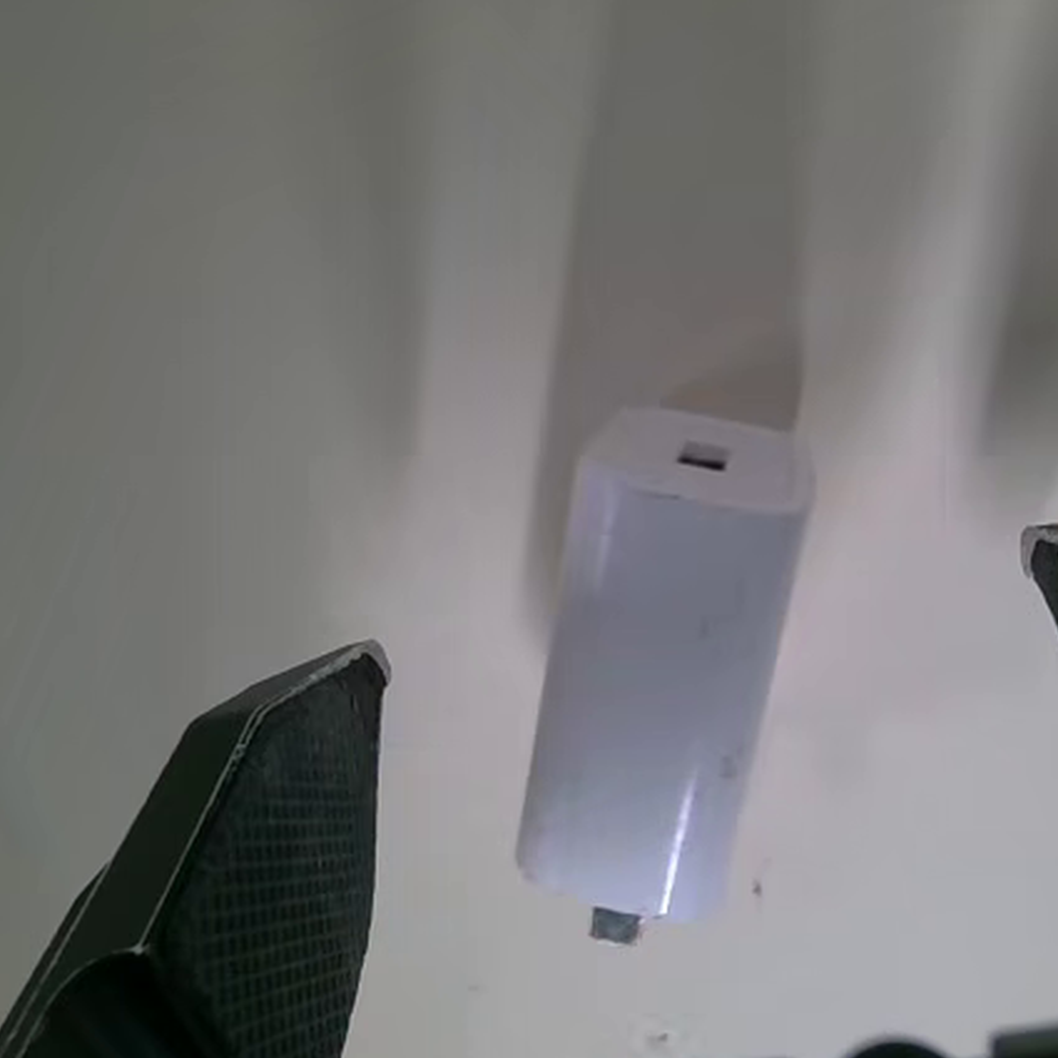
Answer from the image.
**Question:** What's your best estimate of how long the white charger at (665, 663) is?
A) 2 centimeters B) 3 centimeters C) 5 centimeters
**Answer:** C)

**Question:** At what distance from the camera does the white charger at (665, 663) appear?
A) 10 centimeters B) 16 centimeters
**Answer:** A)

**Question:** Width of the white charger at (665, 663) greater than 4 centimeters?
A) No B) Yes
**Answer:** A)

